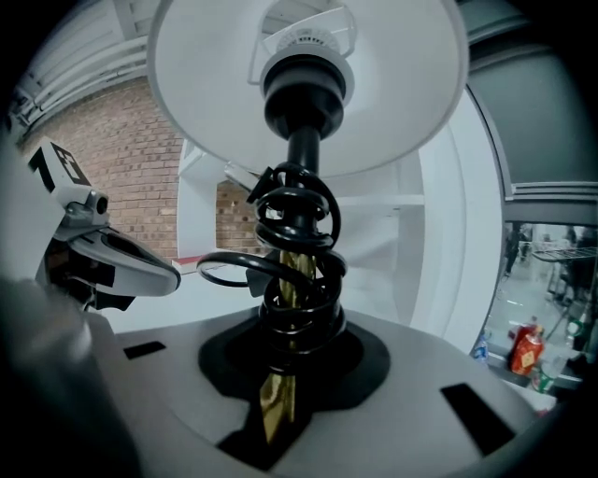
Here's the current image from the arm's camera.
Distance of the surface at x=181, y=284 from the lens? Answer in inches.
16.5

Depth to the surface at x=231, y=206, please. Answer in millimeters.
942

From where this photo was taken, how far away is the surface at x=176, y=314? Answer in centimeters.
25.5

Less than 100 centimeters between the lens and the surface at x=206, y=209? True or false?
True

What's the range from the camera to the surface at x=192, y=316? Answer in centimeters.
26.4

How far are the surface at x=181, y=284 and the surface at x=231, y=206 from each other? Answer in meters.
0.654

